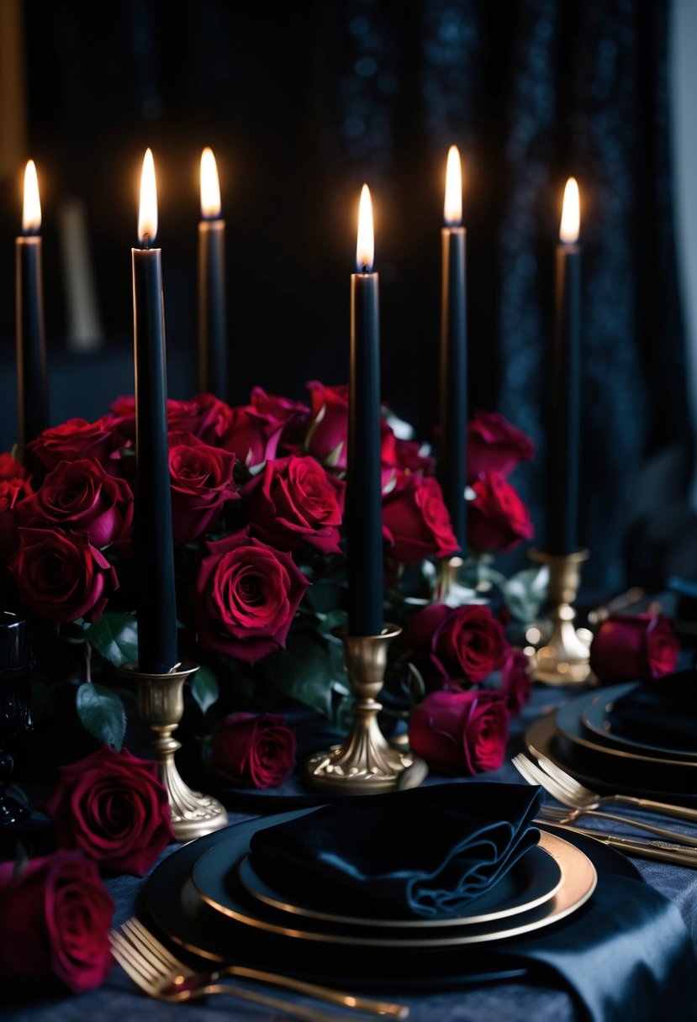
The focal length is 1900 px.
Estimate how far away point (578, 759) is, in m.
1.337
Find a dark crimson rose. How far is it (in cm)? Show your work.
Location: (113, 810)
Edge pixels: (61, 766), (159, 855)
Size in pixels = √((159 − 61)² + (855 − 766)²) = 132 px
True size ≈ 7.7 cm
Distance = focal length × true size / size in pixels = 1900 × 7.7 / 132 = 110.8 cm
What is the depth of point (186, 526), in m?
1.253
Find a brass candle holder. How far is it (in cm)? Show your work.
Location: (165, 748)
Edge pixels: (136, 665), (199, 836)
Size in pixels = √((199 − 136)² + (836 − 665)²) = 182 px
True size ≈ 11.5 cm
Distance = focal length × true size / size in pixels = 1900 × 11.5 / 182 = 120.1 cm
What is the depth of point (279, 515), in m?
1.266
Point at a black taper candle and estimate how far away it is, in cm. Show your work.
Location: (152, 452)
Edge pixels: (148, 150), (156, 672)
Size in pixels = √((156 − 148)² + (672 − 150)²) = 522 px
True size ≈ 31.9 cm
Distance = focal length × true size / size in pixels = 1900 × 31.9 / 522 = 116.1 cm
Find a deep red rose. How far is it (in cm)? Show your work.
Location: (246, 597)
Edge pixels: (241, 659), (248, 529)
Size in pixels = √((248 − 241)² + (659 − 529)²) = 130 px
True size ≈ 8.4 cm
Distance = focal length × true size / size in pixels = 1900 × 8.4 / 130 = 122.8 cm
